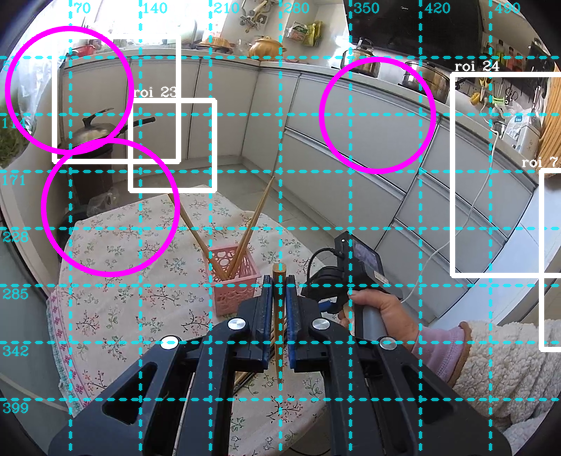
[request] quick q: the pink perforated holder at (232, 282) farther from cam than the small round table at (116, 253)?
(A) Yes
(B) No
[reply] B
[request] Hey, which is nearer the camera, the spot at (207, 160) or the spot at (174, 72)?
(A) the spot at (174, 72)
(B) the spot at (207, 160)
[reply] A
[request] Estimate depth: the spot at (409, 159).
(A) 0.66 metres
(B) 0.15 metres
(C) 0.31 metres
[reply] A
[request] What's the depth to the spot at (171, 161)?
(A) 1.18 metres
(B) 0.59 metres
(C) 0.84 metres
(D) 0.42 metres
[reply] A
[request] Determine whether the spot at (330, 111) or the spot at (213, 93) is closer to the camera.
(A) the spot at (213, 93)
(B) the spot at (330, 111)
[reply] B
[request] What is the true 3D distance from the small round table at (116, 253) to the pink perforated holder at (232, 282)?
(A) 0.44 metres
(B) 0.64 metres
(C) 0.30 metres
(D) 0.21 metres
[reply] C
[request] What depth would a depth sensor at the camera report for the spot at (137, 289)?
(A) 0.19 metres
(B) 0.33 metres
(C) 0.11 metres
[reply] B
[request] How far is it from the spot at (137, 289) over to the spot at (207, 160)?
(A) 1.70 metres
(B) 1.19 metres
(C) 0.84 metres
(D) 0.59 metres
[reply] B
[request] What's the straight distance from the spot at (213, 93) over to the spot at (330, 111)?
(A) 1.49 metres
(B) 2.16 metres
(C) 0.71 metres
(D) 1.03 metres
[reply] C
